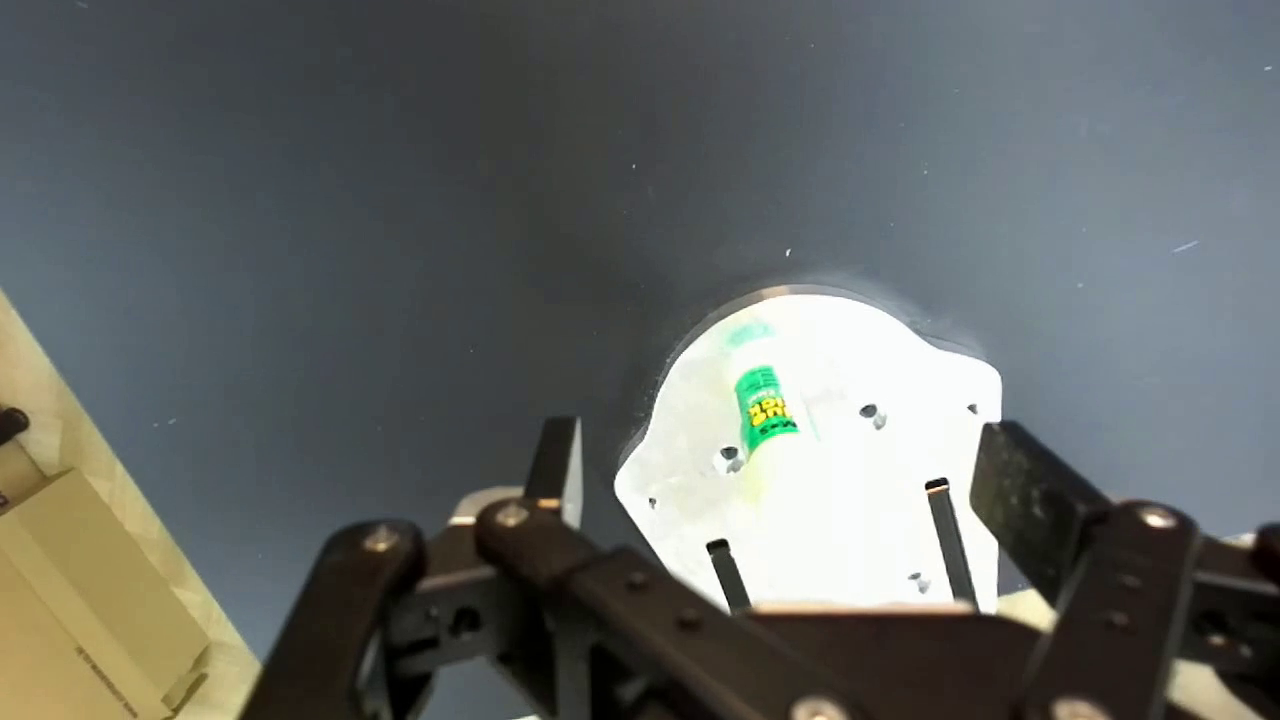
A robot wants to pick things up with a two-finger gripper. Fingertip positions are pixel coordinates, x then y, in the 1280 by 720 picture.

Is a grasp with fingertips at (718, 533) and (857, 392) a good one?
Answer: Yes

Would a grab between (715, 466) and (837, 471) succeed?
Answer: Yes

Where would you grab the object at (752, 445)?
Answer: [[713, 460], [840, 463]]

